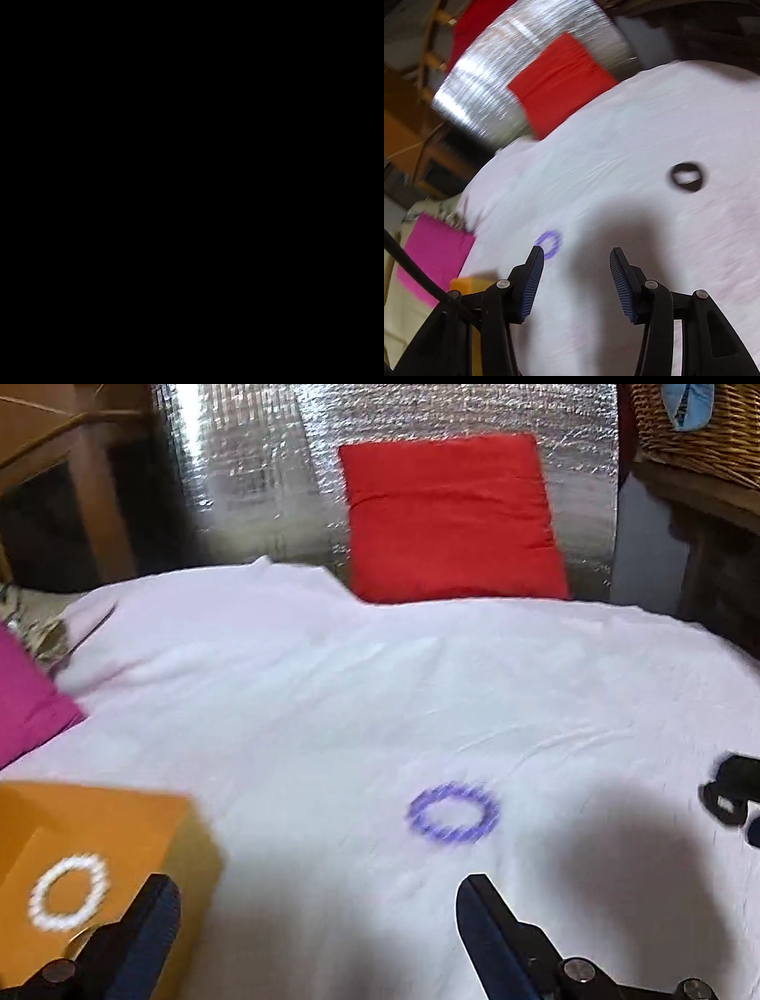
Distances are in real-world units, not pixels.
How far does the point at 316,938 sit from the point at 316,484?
0.927m

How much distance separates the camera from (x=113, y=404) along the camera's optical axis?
706 millimetres

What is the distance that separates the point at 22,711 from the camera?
1.367 ft

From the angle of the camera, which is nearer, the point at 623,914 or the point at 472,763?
the point at 623,914

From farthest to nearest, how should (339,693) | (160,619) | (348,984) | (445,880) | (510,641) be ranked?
(160,619), (510,641), (339,693), (445,880), (348,984)

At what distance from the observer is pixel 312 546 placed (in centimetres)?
100.0

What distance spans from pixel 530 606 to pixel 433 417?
0.501 metres

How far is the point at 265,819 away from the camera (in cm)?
30.5

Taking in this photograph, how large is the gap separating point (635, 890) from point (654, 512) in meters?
0.996

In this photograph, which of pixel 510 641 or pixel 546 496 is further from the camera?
pixel 546 496

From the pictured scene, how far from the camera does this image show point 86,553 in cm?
78.5

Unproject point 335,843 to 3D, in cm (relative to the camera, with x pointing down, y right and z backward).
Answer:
(9.9, -2.8, -28.3)

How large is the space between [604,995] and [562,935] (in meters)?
0.182

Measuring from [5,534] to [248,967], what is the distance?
43.35 inches

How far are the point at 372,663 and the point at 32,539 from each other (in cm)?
86.7

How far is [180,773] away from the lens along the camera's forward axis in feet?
1.166

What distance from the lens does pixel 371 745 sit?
1.212 ft

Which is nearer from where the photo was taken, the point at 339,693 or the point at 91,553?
the point at 339,693

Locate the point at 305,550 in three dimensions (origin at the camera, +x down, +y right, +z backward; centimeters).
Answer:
(-33.5, -16.3, -100.4)

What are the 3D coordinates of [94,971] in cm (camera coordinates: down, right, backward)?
(5.0, -5.1, -5.8)

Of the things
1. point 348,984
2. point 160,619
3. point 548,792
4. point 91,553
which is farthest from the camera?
point 91,553

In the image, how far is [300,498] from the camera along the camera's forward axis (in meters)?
0.938

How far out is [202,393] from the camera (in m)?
0.794
